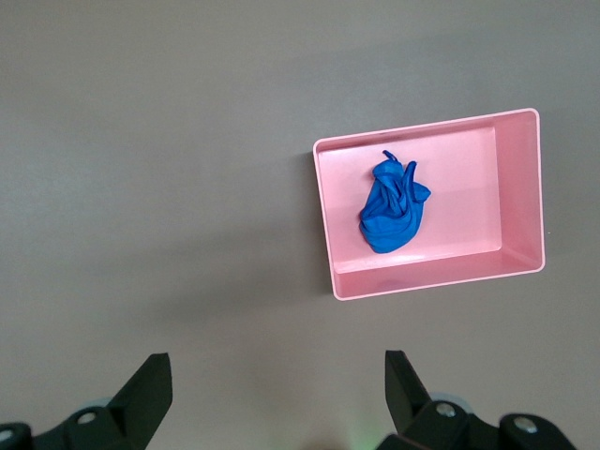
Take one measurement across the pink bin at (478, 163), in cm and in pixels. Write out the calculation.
Actual span ~ 33.1 cm
Opposite edges: (324, 221), (540, 189)
Span in pixels = sqrt((540 - 324)**2 + (221 - 189)**2) = 218 px
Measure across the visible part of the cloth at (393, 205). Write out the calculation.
Actual span ~ 9.3 cm
Opposite edges: (368, 197), (422, 215)
Span in pixels = sqrt((422 - 368)**2 + (215 - 197)**2) = 57 px
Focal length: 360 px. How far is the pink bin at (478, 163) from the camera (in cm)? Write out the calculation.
Distance = focal length * actual span / span in pixels = 360 * 33.1 / 218 = 54.7 cm
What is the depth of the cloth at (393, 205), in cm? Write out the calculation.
Distance = focal length * actual span / span in pixels = 360 * 9.3 / 57 = 58.7 cm
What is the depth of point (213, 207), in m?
0.62
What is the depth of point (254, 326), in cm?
65.5
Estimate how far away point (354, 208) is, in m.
0.62
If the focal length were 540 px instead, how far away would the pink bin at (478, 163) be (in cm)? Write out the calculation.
Distance = focal length * actual span / span in pixels = 540 * 33.1 / 218 = 82.0 cm
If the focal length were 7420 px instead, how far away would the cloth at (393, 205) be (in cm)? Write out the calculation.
Distance = focal length * actual span / span in pixels = 7420 * 9.3 / 57 = 1210.6 cm
